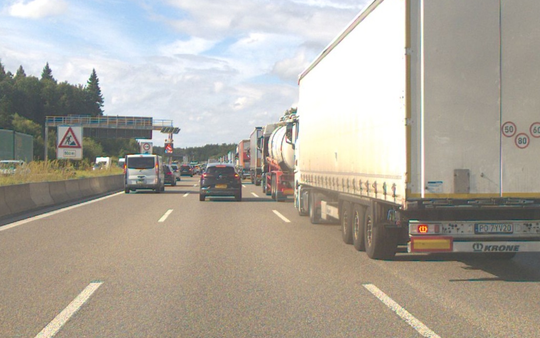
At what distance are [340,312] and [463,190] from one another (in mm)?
3148

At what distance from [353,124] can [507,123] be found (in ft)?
15.3

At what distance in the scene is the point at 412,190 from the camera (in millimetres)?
11279

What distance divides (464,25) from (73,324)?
248 inches

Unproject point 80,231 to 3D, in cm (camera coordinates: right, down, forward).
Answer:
(-440, 138, 1971)

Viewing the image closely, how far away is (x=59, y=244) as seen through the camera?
54.0 ft

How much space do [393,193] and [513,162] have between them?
171cm

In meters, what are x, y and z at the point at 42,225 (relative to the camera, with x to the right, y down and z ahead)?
(-5.73, 1.36, 21.26)

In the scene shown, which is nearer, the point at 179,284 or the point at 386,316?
the point at 386,316

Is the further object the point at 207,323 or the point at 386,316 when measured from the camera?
the point at 386,316

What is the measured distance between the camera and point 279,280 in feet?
37.1

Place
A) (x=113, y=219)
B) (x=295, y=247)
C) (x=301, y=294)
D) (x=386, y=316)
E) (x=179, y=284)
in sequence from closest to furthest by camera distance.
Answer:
1. (x=386, y=316)
2. (x=301, y=294)
3. (x=179, y=284)
4. (x=295, y=247)
5. (x=113, y=219)

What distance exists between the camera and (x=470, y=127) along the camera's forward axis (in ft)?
37.1

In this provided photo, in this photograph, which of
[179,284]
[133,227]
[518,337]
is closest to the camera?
[518,337]

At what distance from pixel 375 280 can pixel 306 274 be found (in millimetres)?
1165

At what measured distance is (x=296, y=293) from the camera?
1026cm

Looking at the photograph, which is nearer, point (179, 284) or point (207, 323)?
point (207, 323)

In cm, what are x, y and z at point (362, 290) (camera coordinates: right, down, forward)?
(113, 142, 1053)

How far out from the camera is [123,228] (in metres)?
20.4

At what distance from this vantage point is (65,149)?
1657 inches

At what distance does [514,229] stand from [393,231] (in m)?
1.68

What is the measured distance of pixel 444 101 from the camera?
1126cm

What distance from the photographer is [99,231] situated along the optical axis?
19361 mm
